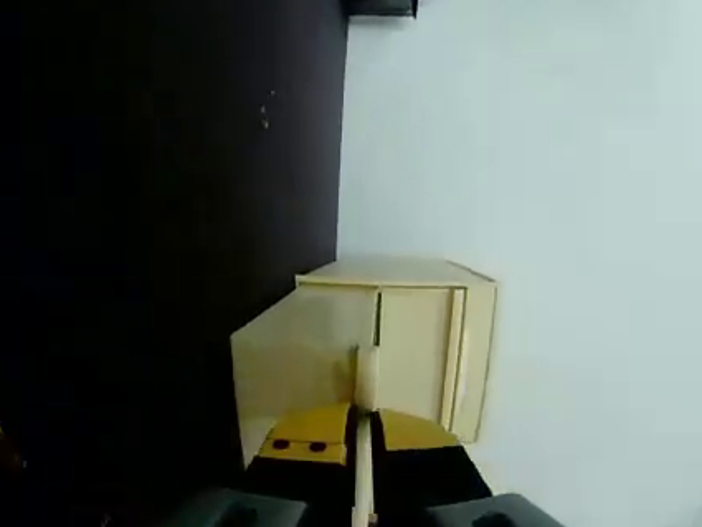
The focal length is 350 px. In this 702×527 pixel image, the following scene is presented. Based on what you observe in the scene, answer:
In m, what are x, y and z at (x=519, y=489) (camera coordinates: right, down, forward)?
(0.243, 0.340, 0.394)

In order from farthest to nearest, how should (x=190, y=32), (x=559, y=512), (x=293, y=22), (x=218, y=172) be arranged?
(x=559, y=512), (x=293, y=22), (x=218, y=172), (x=190, y=32)

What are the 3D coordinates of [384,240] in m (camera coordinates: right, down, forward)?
(0.037, -0.026, 0.389)

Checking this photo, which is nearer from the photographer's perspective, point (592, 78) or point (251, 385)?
point (251, 385)

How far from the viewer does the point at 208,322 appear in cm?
10.7

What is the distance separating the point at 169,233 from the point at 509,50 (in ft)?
1.46

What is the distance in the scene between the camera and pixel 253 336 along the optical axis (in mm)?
128

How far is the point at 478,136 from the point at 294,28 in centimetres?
26.4

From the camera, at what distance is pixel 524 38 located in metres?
0.34

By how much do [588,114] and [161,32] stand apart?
468 millimetres

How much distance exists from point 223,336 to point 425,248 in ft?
0.98

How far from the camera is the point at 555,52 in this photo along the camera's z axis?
33.9cm

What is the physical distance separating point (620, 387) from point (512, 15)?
53.8 cm

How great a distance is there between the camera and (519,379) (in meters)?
0.38

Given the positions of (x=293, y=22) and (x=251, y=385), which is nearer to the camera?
(x=251, y=385)

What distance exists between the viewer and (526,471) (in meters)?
0.39

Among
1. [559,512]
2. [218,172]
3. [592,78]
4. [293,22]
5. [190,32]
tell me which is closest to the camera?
[190,32]

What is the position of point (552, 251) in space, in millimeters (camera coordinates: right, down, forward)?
(237, -12, 364)

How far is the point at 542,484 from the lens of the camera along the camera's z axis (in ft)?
1.28

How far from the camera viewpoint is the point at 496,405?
0.39 m

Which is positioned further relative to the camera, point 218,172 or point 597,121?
point 597,121

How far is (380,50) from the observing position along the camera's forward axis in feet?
1.21

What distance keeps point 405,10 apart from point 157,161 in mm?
398
